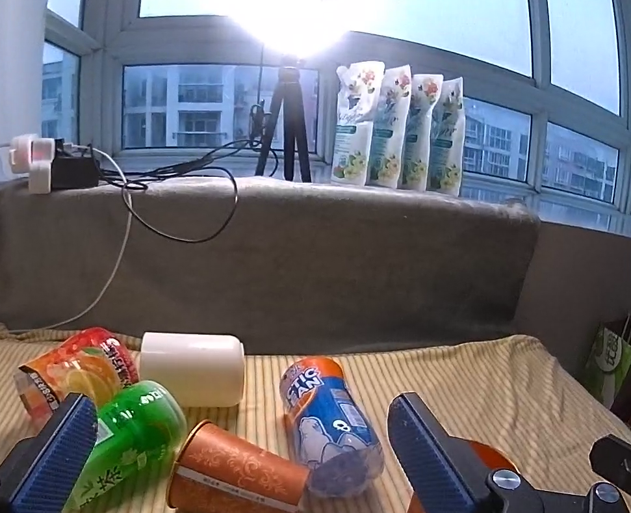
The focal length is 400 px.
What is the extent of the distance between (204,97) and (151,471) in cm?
116.5

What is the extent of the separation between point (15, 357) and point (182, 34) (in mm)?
1074

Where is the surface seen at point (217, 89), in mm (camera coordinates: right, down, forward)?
(-296, -544, 1185)

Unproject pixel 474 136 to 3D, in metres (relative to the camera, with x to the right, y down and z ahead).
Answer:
(0.620, -0.458, 1.399)

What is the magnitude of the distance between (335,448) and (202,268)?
0.987ft

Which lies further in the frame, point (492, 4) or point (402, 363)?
point (492, 4)

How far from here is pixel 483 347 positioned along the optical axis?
0.514 metres

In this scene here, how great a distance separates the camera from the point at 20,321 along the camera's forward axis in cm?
44.8

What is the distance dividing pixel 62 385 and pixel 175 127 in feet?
3.609

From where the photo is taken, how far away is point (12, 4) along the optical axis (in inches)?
17.40

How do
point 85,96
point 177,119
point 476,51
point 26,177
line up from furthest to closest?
point 476,51 > point 177,119 > point 85,96 > point 26,177

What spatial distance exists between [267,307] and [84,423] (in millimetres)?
429

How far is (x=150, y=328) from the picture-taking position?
485 mm

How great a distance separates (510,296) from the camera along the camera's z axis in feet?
2.012

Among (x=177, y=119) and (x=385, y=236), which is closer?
(x=385, y=236)

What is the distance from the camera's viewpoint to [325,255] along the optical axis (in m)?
0.520

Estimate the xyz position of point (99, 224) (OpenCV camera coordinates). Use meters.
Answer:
(-0.265, -0.044, 0.444)

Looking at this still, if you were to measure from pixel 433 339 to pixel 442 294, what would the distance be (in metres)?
0.068

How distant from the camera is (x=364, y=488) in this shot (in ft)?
0.891

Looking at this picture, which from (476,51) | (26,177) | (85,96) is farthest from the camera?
(476,51)

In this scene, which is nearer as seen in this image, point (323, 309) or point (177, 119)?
point (323, 309)

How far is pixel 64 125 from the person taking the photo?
93.8cm

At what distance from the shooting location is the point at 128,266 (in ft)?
1.516
